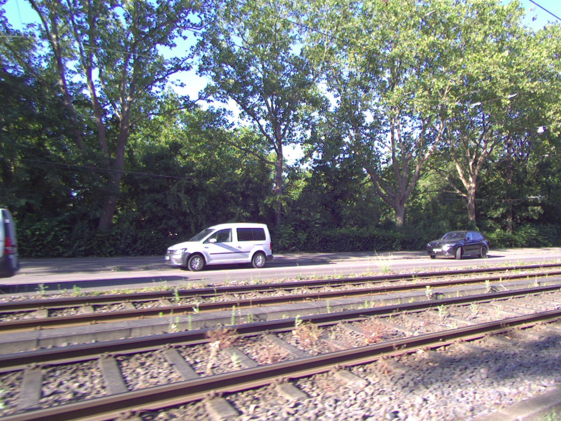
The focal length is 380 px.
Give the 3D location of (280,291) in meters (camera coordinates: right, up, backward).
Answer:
(0.00, -1.74, -8.43)

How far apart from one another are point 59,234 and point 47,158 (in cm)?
927

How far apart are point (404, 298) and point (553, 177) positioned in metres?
49.9

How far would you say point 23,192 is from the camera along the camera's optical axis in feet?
54.2

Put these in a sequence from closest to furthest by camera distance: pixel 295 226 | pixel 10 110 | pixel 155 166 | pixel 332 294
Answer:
pixel 332 294
pixel 10 110
pixel 155 166
pixel 295 226

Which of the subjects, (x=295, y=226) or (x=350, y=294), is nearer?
(x=350, y=294)

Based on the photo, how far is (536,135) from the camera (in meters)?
29.6

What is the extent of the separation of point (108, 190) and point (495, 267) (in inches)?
652

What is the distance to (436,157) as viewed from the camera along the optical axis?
3951cm

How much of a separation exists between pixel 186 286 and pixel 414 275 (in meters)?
6.37

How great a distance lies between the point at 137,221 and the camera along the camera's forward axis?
779 inches

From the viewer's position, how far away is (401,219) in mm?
30733

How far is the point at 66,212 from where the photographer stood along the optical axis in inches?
689

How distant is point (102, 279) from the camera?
10796mm

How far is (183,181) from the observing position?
1989cm

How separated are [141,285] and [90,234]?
10976 millimetres

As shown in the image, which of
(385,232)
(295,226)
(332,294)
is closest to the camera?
(332,294)

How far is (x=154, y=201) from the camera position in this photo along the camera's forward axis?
64.2ft

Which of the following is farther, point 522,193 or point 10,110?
point 522,193

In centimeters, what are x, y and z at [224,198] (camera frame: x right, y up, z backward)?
(-335, 66, -2284)

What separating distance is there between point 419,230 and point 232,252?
19394 millimetres

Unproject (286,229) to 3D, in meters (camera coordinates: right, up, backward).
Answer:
(0.35, -1.14, -23.19)
